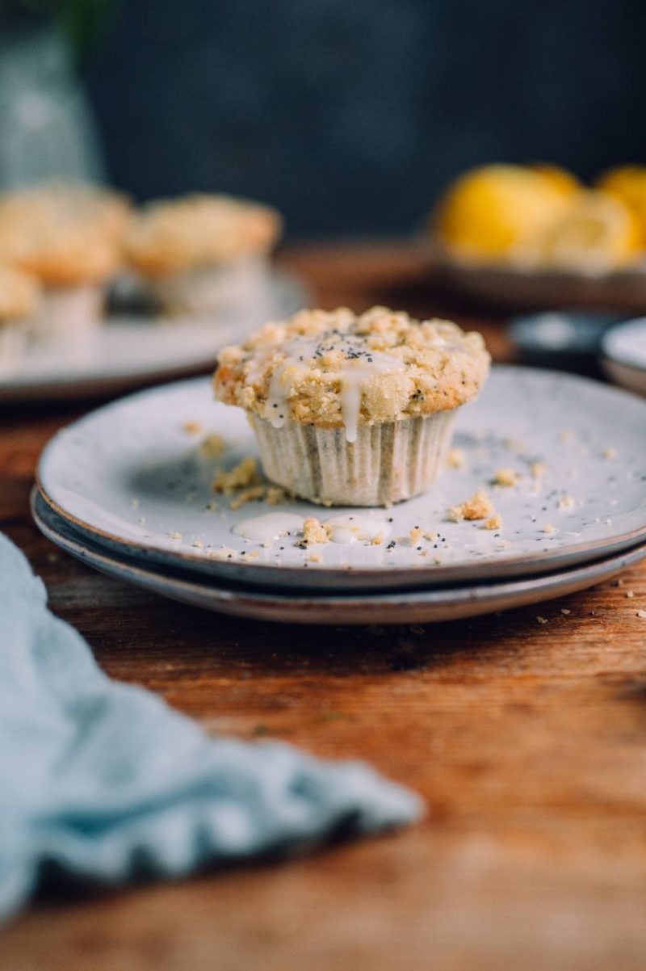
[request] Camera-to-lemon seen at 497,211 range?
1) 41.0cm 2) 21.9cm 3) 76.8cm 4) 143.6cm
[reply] 3
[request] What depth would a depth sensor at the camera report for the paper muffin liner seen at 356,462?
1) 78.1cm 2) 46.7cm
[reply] 2
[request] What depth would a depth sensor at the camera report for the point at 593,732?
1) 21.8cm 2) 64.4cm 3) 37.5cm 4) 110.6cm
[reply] 3
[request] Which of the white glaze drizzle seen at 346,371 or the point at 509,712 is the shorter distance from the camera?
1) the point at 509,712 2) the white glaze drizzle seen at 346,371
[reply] 1
